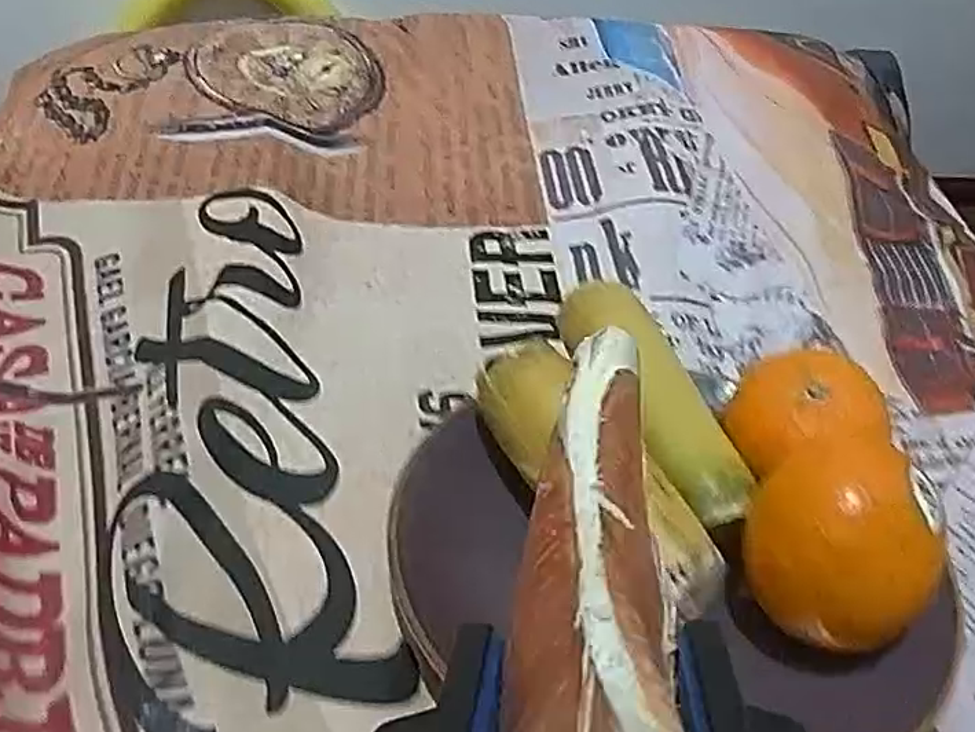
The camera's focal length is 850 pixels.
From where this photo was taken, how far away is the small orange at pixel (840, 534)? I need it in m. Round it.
0.24 meters.
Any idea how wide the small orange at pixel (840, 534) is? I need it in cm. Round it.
6 centimeters.
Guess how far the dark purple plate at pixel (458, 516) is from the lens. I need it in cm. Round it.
27 centimeters.
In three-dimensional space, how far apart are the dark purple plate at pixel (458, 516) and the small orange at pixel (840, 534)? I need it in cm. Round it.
12 centimeters.
